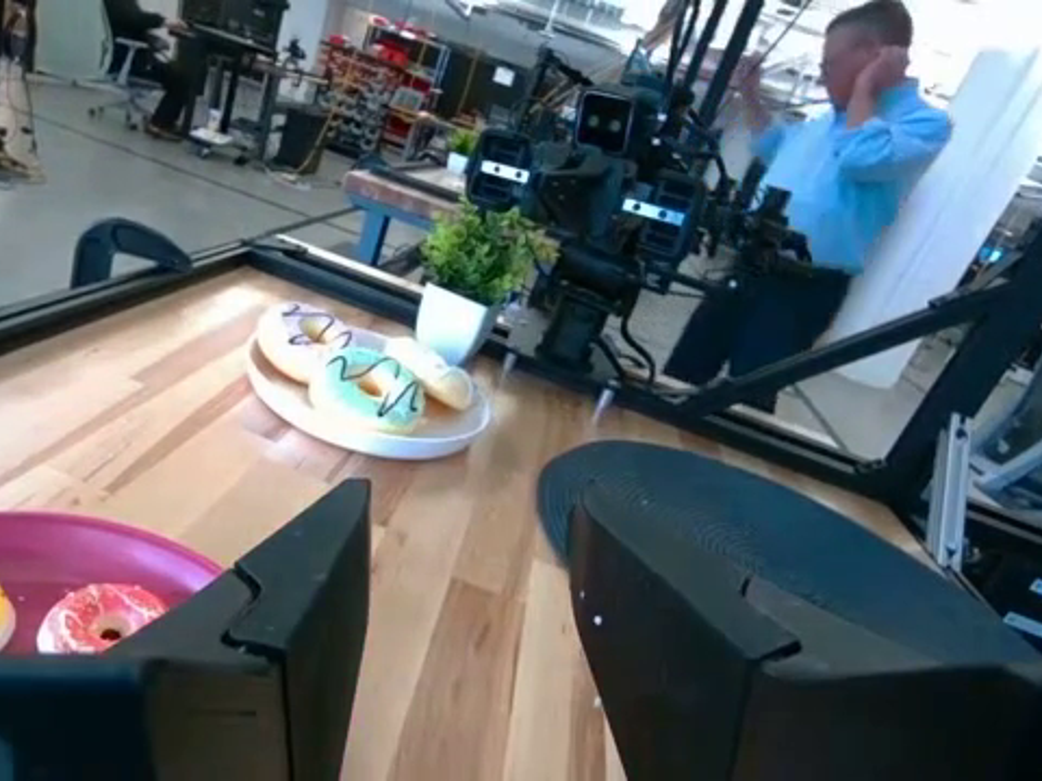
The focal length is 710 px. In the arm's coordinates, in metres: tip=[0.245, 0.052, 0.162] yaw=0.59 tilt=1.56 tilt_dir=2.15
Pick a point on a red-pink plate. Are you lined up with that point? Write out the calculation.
Red-pink plate: pixel (44, 554)
Where the gripper would land, going straight down: below the picture
Offset right in the picture ~ -0.130 m
Offset up in the picture ~ 0.158 m
Picture right, in the arm's axes = (cos(yaw), sin(yaw)) = (cos(0.59), sin(0.59)) = (0.831, 0.556)
Picture up, in the arm's axes = (-sin(yaw), cos(yaw)) = (-0.556, 0.831)
Move = offset right * picture right + offset up * picture up = -0.130 * (0.831, 0.556) + 0.158 * (-0.556, 0.831) = (-0.196, 0.059) m
Goal = tip + move = (0.245, 0.052) + (-0.196, 0.059) = (0.049, 0.111) m
Length of the move = sqrt((-0.196)**2 + 0.059**2) = 0.205 m
Lined up (within 0.02 m)? 0.205 >= 0.02, so no
